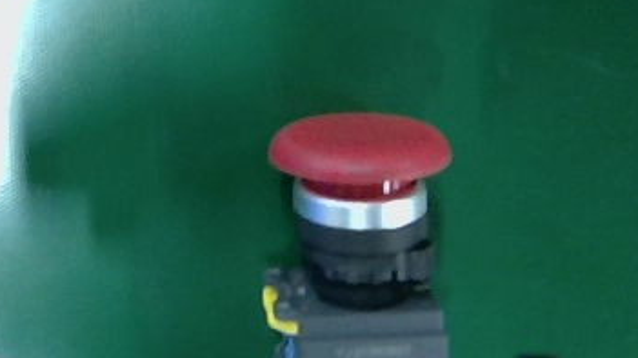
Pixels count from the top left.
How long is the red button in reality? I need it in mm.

42

